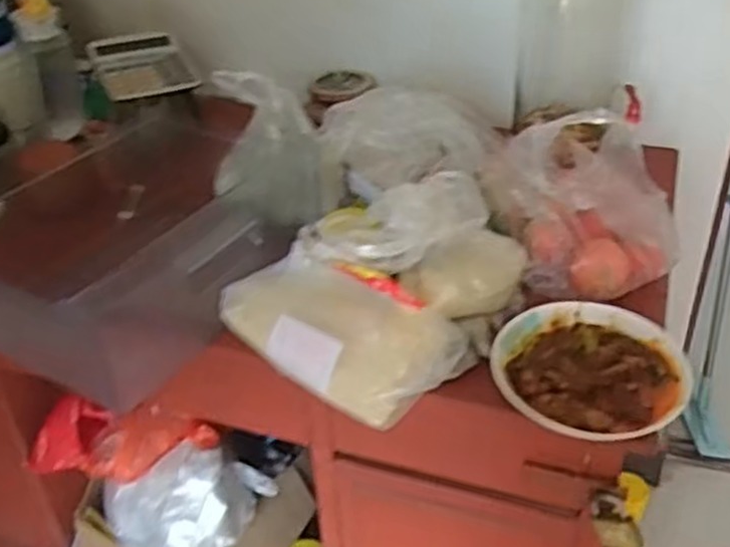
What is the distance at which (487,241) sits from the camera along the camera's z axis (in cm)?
89.4

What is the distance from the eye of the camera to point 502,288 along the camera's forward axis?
2.937 ft

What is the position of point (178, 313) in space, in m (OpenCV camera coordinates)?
(-0.208, 0.044, 0.878)

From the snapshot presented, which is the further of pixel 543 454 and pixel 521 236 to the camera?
pixel 521 236

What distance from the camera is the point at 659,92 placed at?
125.4cm

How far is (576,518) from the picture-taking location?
0.947 meters

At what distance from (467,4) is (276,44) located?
448mm

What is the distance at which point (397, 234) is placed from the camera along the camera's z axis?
84.1 centimetres

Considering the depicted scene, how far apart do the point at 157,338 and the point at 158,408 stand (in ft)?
1.652

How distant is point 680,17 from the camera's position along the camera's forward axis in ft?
3.927

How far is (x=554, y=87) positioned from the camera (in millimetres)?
1254

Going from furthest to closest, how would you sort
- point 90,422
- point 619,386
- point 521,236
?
1. point 90,422
2. point 521,236
3. point 619,386

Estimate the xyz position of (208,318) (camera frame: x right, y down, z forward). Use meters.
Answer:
(-0.182, 0.052, 0.918)

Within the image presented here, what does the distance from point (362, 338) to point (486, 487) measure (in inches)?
10.49

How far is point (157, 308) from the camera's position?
84.9cm

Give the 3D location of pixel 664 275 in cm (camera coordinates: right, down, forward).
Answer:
(38.5, 0.2, 98.4)

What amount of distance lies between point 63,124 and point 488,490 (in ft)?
3.457

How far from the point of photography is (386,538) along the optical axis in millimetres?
1120

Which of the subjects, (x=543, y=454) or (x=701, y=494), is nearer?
(x=543, y=454)

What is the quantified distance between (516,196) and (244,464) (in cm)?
68.1

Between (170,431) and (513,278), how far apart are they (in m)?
0.716

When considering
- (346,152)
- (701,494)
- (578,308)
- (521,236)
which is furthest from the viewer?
(701,494)

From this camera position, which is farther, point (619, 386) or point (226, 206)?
point (226, 206)
